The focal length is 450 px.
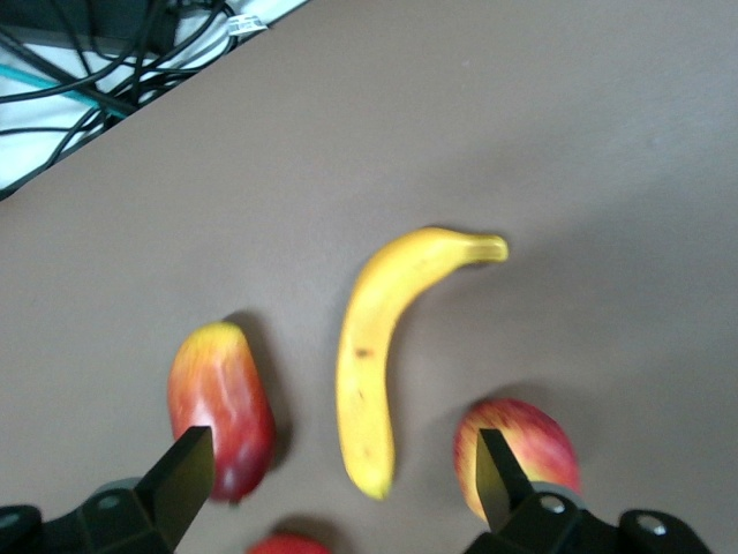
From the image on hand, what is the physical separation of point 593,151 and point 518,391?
0.163m

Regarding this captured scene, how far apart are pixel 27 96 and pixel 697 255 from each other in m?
0.466

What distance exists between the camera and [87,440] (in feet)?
1.162

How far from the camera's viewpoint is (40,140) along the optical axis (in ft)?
1.120

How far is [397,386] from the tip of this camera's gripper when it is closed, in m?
0.152

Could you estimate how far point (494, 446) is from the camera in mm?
136

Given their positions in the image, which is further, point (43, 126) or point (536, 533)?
point (43, 126)

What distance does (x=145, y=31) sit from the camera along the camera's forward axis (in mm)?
305

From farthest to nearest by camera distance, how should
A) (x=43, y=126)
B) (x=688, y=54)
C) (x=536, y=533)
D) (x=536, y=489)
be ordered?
(x=43, y=126)
(x=688, y=54)
(x=536, y=489)
(x=536, y=533)

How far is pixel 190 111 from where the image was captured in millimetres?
320

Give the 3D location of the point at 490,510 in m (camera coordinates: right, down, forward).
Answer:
(0.035, 0.068, 0.131)

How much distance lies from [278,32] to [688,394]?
36.3cm

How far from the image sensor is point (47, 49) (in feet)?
1.055

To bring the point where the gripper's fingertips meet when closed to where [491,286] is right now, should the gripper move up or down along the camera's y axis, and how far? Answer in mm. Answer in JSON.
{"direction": "up", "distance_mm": 59}

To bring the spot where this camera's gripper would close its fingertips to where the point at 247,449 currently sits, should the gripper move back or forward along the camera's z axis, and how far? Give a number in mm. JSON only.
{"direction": "forward", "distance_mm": 120}

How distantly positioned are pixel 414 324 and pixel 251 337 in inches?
4.69

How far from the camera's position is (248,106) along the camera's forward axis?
0.313 meters

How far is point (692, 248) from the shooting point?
27.7 centimetres

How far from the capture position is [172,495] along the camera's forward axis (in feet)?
0.395

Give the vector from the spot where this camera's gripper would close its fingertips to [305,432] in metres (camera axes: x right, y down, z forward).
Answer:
(-0.039, 0.048, 0.162)

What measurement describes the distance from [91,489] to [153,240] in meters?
0.210

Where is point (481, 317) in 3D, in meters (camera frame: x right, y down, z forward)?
(0.073, 0.024, 0.300)

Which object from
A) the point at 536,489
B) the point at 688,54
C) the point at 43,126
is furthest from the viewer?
the point at 43,126

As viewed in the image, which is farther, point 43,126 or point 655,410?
point 43,126

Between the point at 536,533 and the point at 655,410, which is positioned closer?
the point at 536,533

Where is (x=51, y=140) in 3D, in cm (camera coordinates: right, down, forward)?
(-24.7, -10.9, 34.1)

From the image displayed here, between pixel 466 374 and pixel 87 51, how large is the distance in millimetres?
351
